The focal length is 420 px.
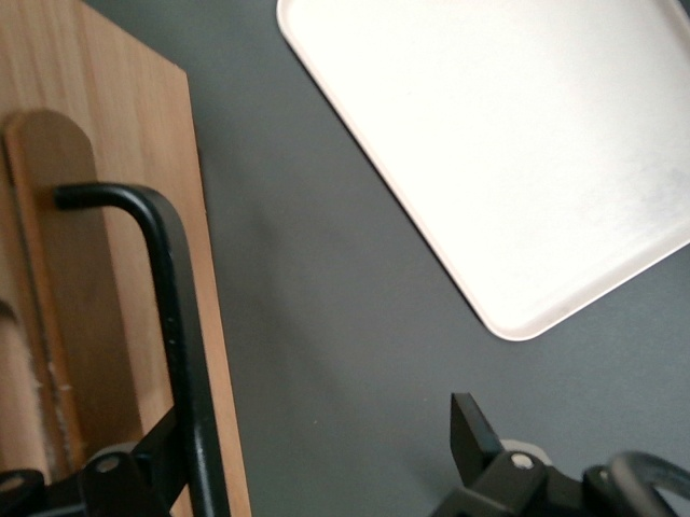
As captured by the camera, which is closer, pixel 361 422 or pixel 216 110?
pixel 216 110

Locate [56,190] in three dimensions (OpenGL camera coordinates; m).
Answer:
(-0.089, 0.021, -0.124)

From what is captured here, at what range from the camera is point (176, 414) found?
11.9 cm

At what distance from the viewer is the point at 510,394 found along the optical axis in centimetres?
40.6

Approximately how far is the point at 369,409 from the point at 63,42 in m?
0.38

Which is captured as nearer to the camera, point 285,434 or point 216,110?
point 216,110

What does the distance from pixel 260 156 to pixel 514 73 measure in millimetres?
237

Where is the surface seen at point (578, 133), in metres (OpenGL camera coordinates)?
(0.200, 0.110, -0.361)

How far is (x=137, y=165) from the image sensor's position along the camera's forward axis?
184 mm

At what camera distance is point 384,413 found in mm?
419

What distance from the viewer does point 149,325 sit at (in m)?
0.17

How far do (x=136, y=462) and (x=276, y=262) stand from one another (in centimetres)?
30.3

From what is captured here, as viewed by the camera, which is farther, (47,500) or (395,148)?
(395,148)

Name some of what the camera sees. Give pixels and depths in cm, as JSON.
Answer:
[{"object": "tray", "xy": [507, 140], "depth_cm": 36.6}, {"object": "thin black handle", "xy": [174, 323], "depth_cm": 11.6}]

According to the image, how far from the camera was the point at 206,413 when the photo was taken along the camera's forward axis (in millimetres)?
121

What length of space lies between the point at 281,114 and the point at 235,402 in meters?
0.29

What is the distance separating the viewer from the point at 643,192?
0.36 meters

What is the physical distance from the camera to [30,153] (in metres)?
0.12
